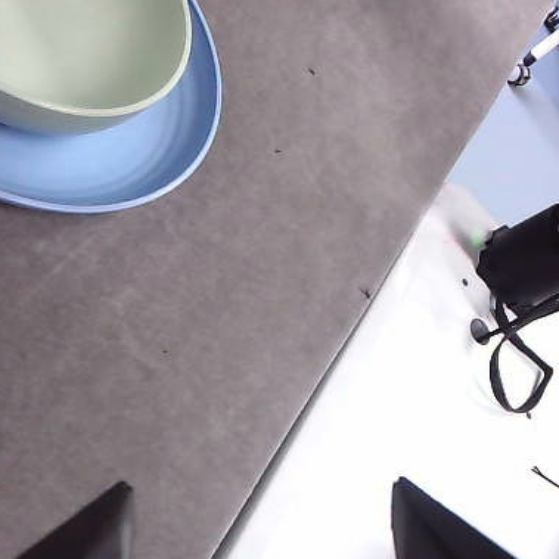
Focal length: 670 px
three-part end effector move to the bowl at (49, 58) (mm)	left 112 / up 85 / forward 270
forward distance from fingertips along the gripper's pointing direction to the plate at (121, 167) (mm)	252
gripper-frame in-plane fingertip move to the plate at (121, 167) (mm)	left 75 / up 32
